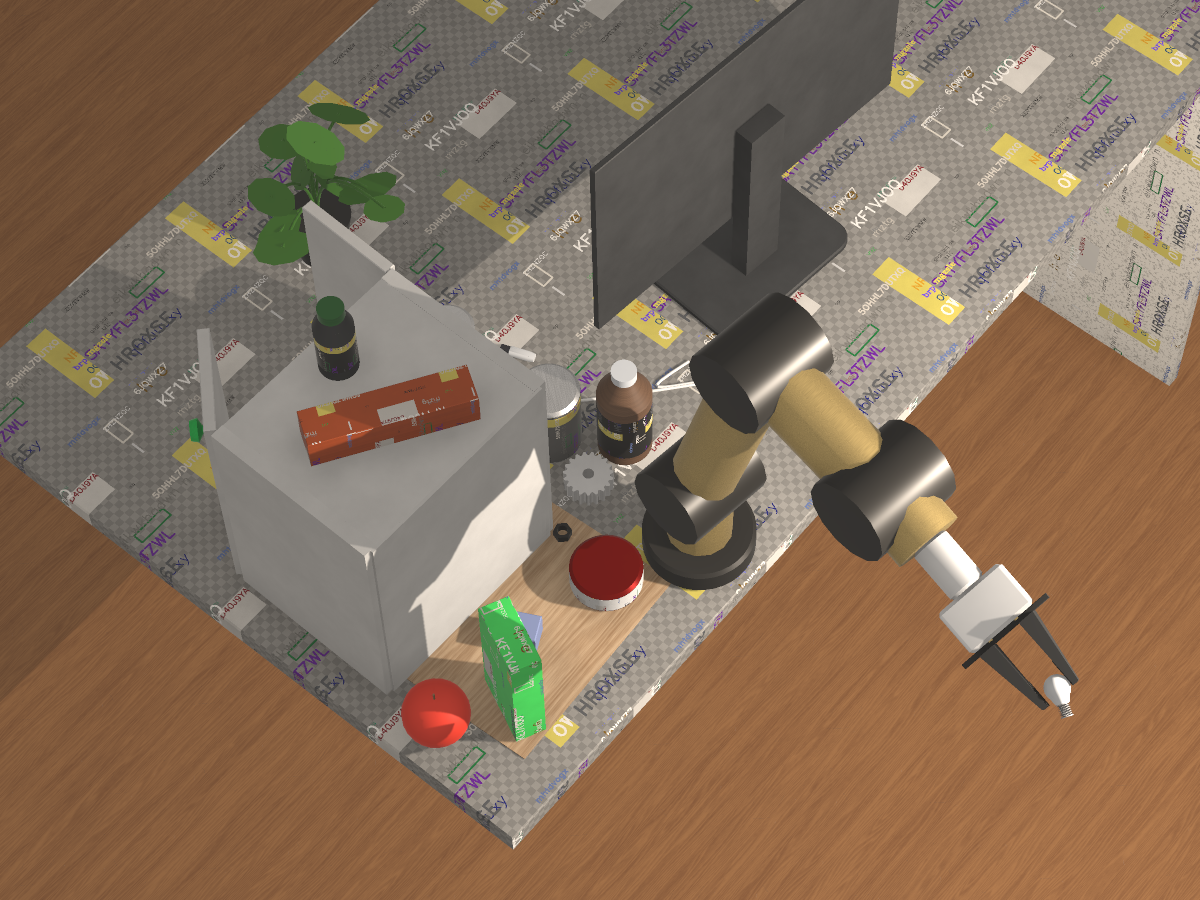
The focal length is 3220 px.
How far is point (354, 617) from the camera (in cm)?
351.5
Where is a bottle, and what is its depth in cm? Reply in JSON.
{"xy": [335, 339], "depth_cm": 339.5}
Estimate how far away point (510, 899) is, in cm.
441.9
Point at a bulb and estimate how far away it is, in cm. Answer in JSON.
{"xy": [1059, 693], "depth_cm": 322.2}
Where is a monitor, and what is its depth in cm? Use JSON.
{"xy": [728, 163], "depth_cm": 372.2}
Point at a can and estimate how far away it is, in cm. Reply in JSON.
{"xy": [606, 572], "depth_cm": 366.3}
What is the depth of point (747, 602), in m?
4.650
